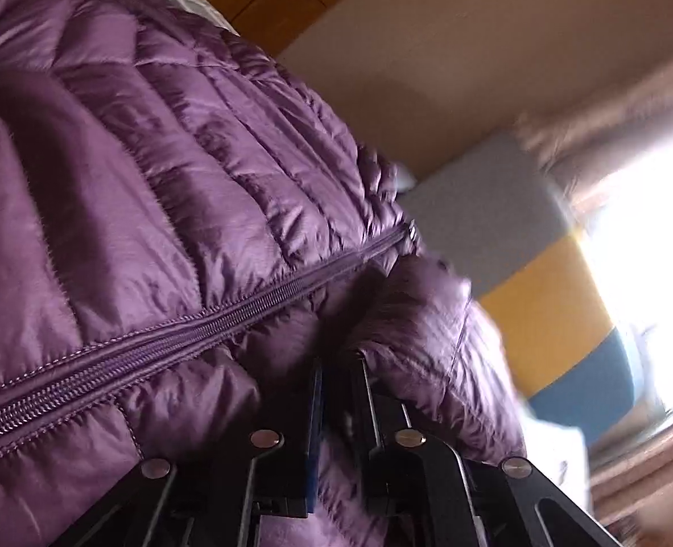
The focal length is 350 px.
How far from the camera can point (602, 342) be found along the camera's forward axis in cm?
87.6

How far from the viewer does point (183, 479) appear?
6.3cm

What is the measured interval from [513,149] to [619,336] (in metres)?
0.712

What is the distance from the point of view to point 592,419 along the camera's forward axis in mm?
905

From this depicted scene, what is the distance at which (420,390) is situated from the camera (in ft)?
0.389

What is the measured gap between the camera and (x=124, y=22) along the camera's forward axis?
130mm

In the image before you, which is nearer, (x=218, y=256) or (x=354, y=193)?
(x=218, y=256)

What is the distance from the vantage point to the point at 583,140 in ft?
2.925

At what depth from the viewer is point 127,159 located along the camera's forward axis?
104 mm

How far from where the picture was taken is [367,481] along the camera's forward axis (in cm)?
6.9

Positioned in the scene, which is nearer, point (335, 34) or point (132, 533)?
point (132, 533)

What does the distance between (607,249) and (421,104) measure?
0.933 meters

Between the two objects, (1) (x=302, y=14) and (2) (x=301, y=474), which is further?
(1) (x=302, y=14)

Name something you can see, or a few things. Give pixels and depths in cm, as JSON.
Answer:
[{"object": "zipper", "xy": [164, 349], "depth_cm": 8.7}, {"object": "purple fabric", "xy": [421, 325], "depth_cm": 14.5}, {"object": "jacket", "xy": [79, 188], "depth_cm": 8.0}]

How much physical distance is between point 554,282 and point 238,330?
3.402ft

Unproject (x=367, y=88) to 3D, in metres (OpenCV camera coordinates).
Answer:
(0.127, -0.748, 1.271)

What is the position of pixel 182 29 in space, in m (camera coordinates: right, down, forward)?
(-0.105, -0.169, 0.180)

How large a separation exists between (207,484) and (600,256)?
148.5cm
